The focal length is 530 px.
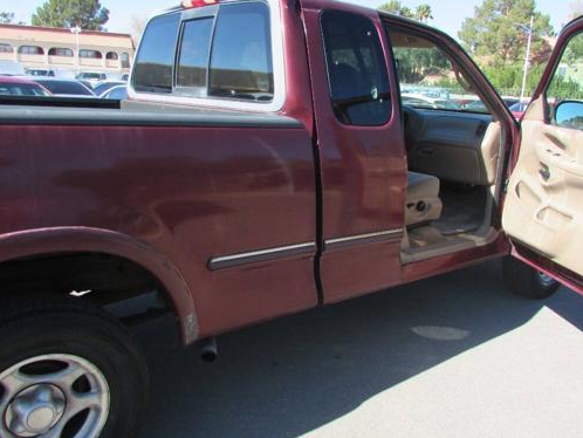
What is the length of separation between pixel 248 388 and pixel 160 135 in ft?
5.27

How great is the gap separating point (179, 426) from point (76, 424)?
57 centimetres

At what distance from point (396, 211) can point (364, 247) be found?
0.91 feet

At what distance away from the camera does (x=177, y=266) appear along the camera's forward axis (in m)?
2.17

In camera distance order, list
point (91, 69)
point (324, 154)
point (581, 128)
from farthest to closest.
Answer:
1. point (91, 69)
2. point (581, 128)
3. point (324, 154)

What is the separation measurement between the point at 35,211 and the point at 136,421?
990mm

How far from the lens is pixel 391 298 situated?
4202mm

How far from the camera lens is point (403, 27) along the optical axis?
3.08 m

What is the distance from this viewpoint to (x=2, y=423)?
1990 mm

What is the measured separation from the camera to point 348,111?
2669 millimetres

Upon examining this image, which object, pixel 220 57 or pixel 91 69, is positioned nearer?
pixel 220 57

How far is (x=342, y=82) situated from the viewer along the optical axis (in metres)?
2.68

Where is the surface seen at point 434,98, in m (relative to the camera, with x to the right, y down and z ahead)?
(1.67, -1.39, 6.00)

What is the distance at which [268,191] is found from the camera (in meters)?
2.34

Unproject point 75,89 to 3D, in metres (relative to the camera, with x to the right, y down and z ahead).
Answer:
(-4.80, -2.89, 11.86)

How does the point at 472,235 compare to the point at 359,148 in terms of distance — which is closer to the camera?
the point at 359,148

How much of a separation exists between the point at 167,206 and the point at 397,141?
4.40ft

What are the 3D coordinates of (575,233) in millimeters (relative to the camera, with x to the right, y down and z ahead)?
(1641, 85, 2970)

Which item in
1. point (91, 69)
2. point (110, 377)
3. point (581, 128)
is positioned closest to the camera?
point (110, 377)

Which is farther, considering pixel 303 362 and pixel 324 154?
pixel 303 362

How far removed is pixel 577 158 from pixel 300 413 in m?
2.16

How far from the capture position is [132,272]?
2.41 m

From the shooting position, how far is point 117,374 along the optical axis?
2120 mm
